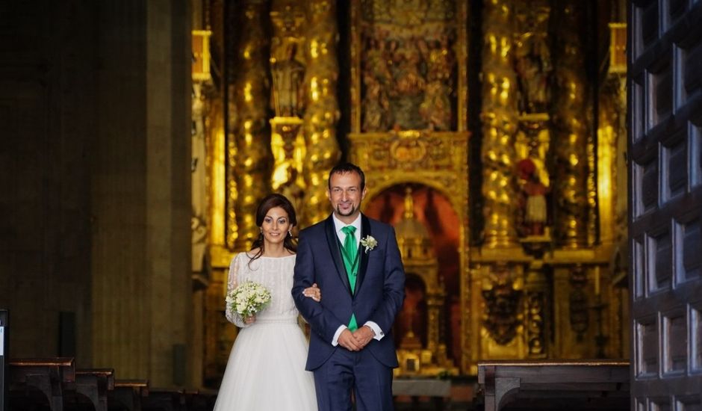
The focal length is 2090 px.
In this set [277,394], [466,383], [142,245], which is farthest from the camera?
[466,383]

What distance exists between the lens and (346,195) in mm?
12429

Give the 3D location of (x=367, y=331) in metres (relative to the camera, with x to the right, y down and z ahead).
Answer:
(0.10, 0.74, 12.23)

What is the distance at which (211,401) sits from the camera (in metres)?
22.0

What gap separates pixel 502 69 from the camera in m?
38.1

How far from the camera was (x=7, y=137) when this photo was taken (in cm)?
2338

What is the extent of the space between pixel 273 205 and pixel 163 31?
10.8 metres

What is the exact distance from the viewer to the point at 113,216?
75.2ft

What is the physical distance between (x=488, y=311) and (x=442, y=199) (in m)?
2.40

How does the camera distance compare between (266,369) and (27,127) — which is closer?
(266,369)

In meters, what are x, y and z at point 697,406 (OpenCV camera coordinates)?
(1.64, 0.95, 9.90)

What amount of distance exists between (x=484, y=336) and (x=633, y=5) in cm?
2559

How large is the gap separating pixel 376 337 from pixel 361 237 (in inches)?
27.7

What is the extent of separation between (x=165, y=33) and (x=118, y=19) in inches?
35.2

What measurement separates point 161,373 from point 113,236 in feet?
5.49

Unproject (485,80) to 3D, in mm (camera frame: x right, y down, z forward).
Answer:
(2457, -2292, 38232)

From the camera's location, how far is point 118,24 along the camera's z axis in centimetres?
2332

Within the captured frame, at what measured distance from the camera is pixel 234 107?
38732mm

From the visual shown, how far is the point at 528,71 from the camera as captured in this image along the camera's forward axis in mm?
38607

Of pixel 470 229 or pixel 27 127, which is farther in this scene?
pixel 470 229

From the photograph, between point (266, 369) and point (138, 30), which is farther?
point (138, 30)

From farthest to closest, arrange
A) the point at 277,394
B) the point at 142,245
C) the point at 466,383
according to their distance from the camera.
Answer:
the point at 466,383
the point at 142,245
the point at 277,394

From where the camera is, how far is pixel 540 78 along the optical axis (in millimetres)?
38607
